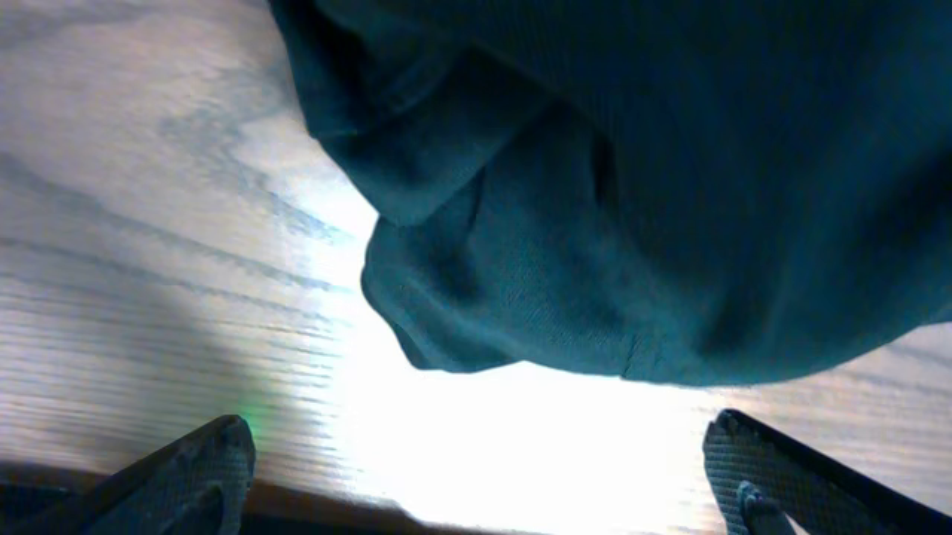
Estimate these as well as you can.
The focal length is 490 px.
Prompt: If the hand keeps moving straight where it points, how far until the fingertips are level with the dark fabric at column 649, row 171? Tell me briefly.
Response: 60 millimeters ahead.

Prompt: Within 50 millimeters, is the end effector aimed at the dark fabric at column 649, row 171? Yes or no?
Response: no

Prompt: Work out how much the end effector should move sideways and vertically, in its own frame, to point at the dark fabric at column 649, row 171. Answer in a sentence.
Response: The gripper should go 47 millimeters to the right and 38 millimeters up.

